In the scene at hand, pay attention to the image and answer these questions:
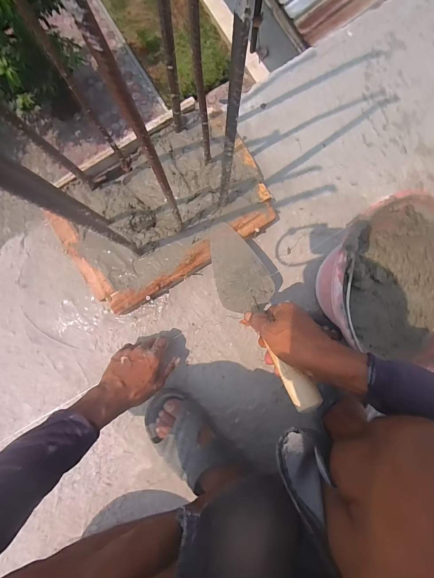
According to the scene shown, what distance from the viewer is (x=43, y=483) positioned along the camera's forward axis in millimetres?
315

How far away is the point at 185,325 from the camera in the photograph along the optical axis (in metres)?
0.560

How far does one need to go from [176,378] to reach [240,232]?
300mm

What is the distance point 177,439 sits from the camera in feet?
1.662

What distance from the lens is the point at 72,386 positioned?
551 millimetres

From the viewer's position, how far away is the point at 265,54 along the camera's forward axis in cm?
56.3

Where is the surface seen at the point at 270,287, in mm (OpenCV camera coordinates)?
(86, -3, 466)

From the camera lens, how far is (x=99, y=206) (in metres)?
0.502

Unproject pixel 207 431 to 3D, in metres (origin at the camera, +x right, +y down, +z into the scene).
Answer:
(-0.017, 0.249, 0.507)

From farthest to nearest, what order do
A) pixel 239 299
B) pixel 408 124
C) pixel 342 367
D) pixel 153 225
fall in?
1. pixel 408 124
2. pixel 153 225
3. pixel 239 299
4. pixel 342 367

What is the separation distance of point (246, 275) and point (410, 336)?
278 millimetres

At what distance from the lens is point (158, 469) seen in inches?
21.77

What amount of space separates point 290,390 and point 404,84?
2.124ft

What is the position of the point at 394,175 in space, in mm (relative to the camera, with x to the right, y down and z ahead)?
(353, -225, 578)

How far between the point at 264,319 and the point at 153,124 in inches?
15.30

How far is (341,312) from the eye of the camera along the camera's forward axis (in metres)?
0.397

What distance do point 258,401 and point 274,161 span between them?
471 millimetres

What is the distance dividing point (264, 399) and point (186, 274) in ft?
0.947

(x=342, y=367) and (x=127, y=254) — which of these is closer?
(x=342, y=367)

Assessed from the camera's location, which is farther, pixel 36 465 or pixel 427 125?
pixel 427 125

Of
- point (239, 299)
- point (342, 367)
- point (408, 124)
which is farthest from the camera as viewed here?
point (408, 124)

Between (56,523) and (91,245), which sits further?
(56,523)

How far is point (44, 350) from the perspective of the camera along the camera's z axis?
1.824ft
